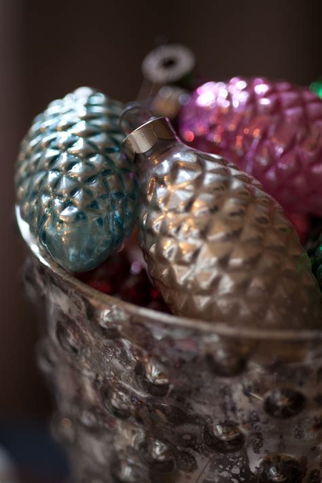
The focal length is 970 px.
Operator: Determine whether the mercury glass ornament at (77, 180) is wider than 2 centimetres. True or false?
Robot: True
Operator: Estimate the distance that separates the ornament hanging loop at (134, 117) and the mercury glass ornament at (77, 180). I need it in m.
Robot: Around 0.058 metres
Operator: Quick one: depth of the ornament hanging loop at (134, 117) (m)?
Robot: Around 0.361 metres
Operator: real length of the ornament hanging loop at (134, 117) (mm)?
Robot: Around 12 millimetres
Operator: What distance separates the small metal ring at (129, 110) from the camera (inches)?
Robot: Around 13.4 inches
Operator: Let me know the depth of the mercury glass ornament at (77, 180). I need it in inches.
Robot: Around 12.3 inches
